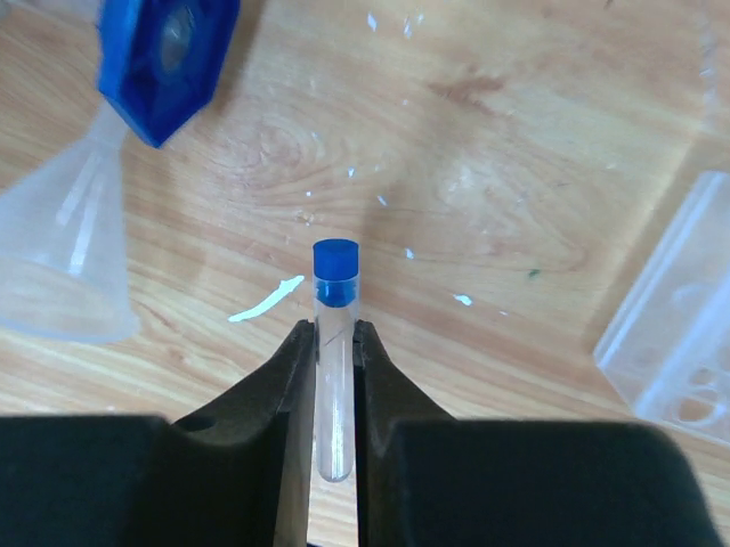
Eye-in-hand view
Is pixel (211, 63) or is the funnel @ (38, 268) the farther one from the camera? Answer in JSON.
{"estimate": "funnel @ (38, 268)"}
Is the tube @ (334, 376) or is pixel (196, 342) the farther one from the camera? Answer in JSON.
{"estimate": "pixel (196, 342)"}
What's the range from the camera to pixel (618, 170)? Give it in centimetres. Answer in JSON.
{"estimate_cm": 15.9}
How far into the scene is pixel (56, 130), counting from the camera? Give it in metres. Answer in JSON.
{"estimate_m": 0.161}
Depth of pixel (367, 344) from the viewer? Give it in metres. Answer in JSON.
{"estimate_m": 0.120}
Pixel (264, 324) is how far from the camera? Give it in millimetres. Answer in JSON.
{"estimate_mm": 184}
